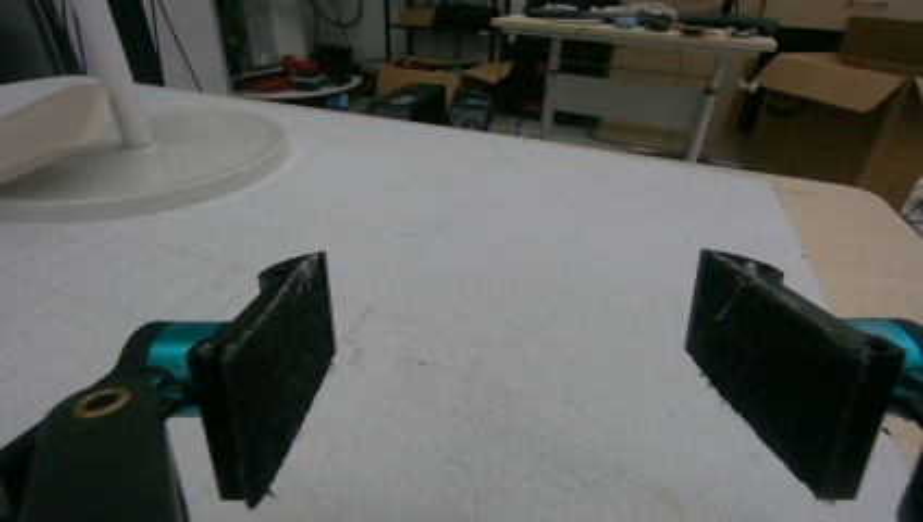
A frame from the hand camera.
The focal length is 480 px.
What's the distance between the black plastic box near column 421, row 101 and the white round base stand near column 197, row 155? It's about 1500 mm.
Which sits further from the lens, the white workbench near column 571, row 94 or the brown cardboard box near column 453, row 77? Probably the brown cardboard box.
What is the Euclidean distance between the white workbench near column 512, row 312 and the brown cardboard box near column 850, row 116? ~2032 mm
